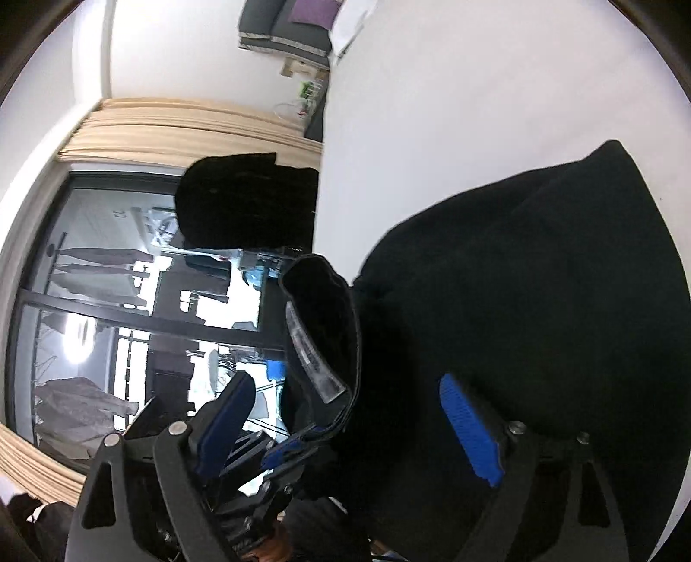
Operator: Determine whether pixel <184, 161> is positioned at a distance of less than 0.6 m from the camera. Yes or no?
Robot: No.
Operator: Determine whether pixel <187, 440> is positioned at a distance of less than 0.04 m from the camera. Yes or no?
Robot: No.
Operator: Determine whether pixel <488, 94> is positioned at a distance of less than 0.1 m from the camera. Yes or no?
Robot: No.
